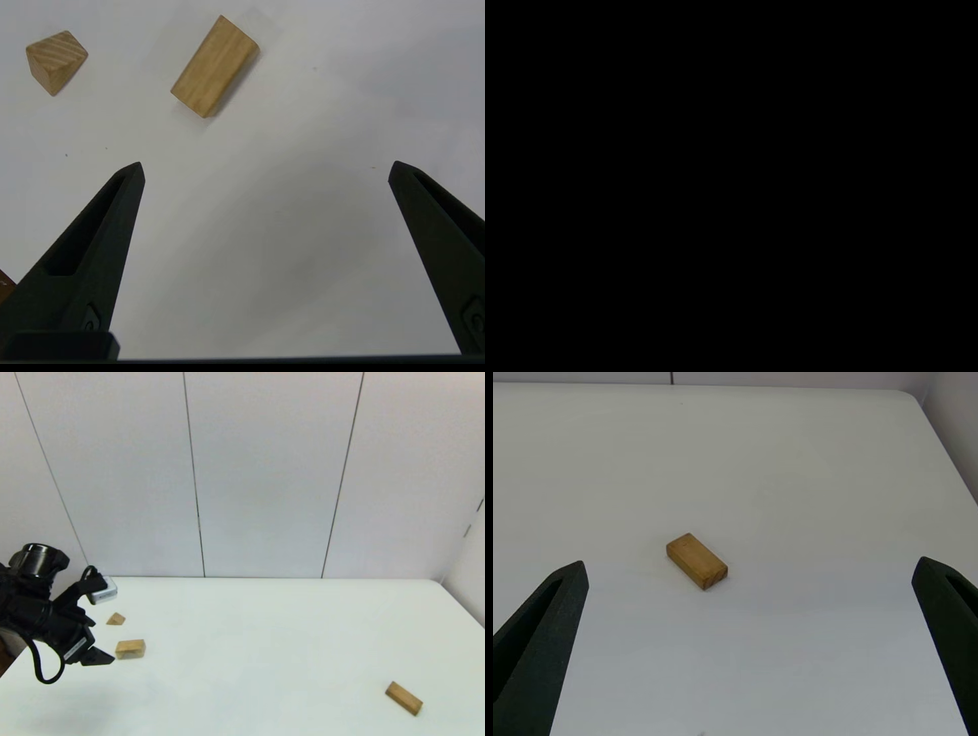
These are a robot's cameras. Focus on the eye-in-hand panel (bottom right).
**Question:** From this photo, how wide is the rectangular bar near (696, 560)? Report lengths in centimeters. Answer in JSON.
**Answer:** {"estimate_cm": 3.2}

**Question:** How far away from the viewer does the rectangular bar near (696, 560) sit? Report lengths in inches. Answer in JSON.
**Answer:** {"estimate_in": 15.4}

